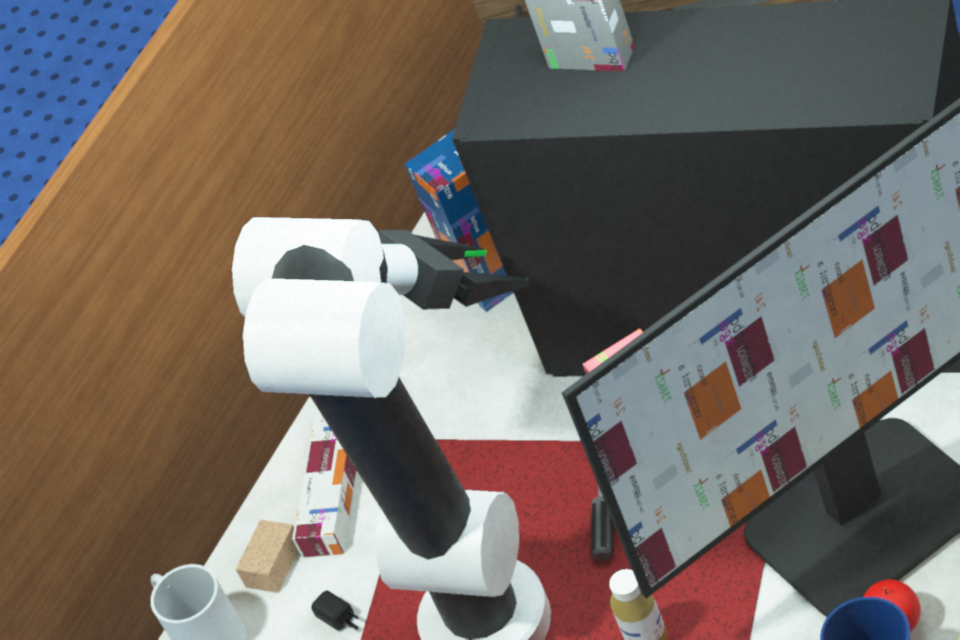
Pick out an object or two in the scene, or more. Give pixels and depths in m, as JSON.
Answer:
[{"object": "bottle", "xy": [635, 609], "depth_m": 2.831}, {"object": "mug", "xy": [194, 606], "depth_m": 3.058}]

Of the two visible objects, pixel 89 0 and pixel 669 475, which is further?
pixel 89 0

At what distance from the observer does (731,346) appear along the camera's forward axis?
103.67 inches

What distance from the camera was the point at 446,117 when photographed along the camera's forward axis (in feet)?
11.828

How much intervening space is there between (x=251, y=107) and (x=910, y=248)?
86.8 cm

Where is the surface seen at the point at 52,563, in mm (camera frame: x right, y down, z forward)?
(-466, 266, 3056)

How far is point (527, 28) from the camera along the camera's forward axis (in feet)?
9.766

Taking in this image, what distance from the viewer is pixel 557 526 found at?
9.926 feet

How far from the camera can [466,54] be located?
361.9cm

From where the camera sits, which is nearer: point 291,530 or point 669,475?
point 669,475

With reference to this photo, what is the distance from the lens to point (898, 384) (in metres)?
2.818

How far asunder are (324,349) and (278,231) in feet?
0.828

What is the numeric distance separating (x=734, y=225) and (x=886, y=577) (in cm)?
39.3

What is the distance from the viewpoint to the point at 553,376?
3170 mm

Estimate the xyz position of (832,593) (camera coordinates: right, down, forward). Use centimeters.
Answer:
(36.0, 27.9, 285.9)

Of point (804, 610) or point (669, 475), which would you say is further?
point (804, 610)

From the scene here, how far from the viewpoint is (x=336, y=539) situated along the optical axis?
306.7 centimetres

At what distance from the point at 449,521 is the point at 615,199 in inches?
15.52
